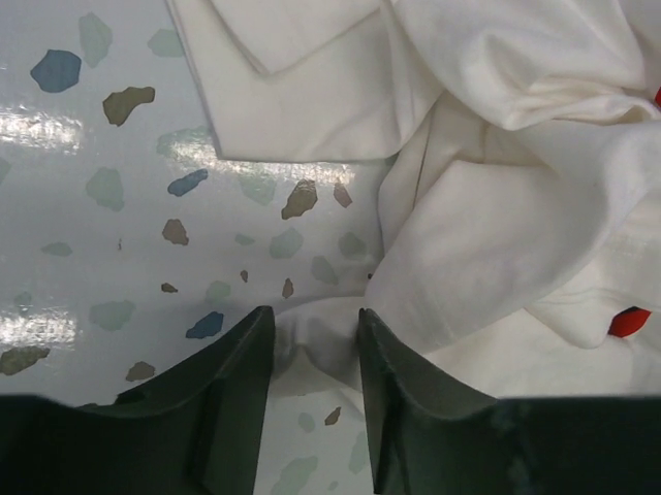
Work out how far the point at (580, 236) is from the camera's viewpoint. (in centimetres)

12.5

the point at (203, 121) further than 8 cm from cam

yes

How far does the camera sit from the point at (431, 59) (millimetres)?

139

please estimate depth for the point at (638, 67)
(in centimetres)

14.2

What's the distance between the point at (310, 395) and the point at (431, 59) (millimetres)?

148

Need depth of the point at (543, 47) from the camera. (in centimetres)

13.1

